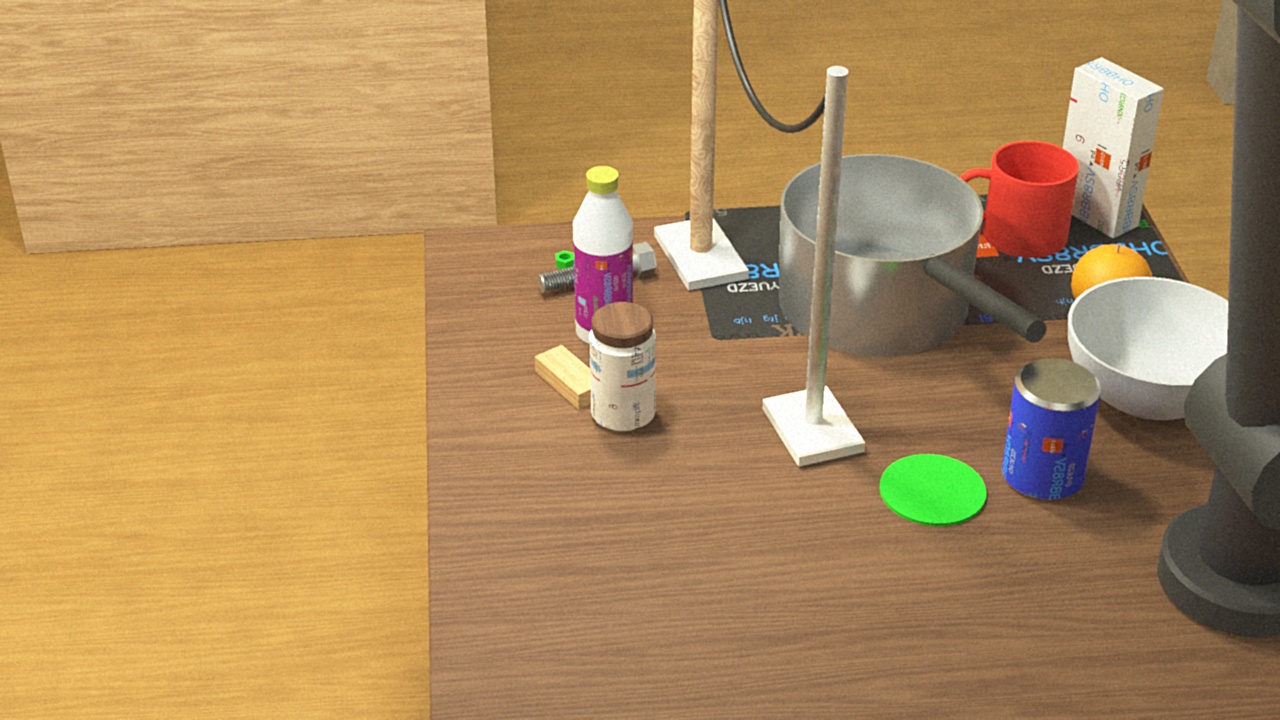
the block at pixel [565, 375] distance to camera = 1.82 m
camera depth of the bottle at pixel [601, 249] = 1.82 m
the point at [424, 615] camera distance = 2.50 m
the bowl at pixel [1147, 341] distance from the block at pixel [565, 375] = 0.57 m
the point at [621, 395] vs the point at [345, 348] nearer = The point at [621, 395]
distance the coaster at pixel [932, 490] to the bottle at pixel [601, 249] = 0.39 m
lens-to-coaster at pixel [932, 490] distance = 1.71 m
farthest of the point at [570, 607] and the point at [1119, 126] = The point at [1119, 126]
